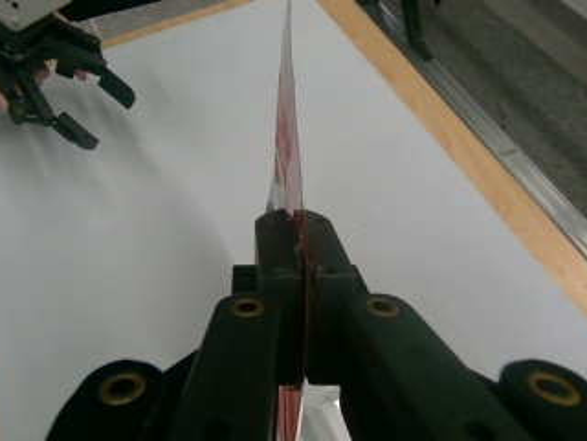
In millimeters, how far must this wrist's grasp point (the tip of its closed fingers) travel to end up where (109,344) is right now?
298

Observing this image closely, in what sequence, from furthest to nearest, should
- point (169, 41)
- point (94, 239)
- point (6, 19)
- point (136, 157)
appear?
point (169, 41) → point (136, 157) → point (94, 239) → point (6, 19)

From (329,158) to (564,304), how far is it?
0.264 meters

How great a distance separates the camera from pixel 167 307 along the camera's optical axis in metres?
0.359

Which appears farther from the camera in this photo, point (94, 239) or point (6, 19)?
point (94, 239)

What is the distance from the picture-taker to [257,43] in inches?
20.00

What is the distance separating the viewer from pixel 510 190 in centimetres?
47.5

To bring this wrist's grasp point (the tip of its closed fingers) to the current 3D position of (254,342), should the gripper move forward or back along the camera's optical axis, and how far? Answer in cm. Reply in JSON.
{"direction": "back", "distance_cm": 4.9}

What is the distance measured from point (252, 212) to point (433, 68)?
1334mm

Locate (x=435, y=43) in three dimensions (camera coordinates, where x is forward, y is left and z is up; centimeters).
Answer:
(156.0, -53.4, 67.1)

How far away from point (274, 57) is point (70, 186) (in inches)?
11.32

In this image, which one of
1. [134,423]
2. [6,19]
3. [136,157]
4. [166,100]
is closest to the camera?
[134,423]

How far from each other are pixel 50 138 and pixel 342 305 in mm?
456

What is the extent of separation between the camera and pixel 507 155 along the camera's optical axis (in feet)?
4.442

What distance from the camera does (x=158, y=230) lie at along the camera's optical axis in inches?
15.33

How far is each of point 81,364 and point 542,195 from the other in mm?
1367

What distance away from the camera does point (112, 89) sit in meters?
0.375

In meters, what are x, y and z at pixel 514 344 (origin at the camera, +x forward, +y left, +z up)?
(0.377, -0.197, -0.111)

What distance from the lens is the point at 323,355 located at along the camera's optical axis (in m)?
0.083

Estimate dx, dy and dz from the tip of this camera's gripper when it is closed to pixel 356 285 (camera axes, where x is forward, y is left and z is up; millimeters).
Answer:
(-29, -15, -7)

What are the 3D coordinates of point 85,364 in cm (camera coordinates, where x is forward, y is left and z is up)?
(33.1, 18.2, -12.6)

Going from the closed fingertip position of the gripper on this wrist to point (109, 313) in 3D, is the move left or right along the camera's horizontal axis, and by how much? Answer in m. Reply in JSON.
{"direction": "left", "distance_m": 0.167}

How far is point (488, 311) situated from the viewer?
0.388m

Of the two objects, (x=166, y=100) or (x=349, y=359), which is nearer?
(x=349, y=359)

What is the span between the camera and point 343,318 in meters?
0.075

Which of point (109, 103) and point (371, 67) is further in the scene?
point (371, 67)

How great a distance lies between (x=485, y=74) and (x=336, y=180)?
1342 millimetres
